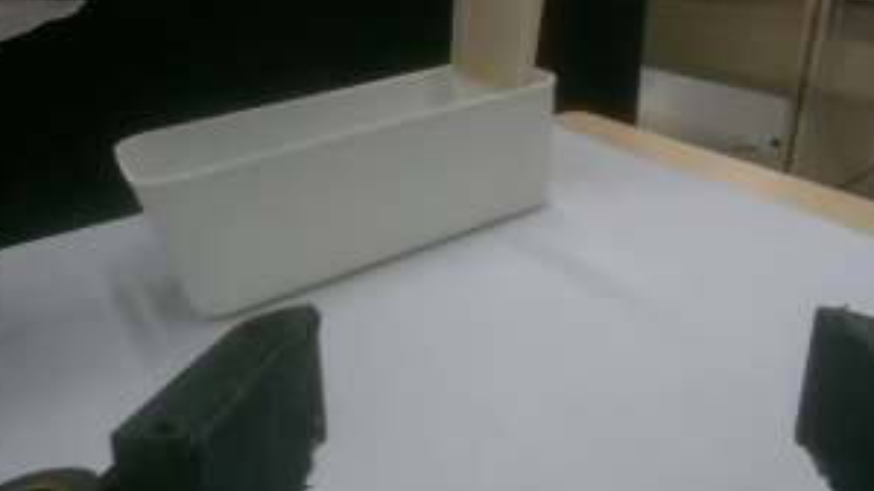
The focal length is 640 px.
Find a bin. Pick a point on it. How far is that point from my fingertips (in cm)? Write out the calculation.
Where the fingertips would meet: at (555, 334), depth ≈ 11.2 cm
Bin: at (325, 203), depth ≈ 38.0 cm
Ahead = object depth - fingertip depth = 38.0 - 11.2 = 26.8 cm
Right of the fingertips ≈ -11.6 cm
Down from the fingertips ≈ -6.3 cm
Straight-line distance = sqrt(ahead^2 + right^2 + down^2) = sqrt(26.8^2 + (-11.6)^2 + (-6.3)^2) = 29.9 cm
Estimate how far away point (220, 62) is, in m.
0.93
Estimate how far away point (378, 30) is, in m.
1.05
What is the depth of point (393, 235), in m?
0.42
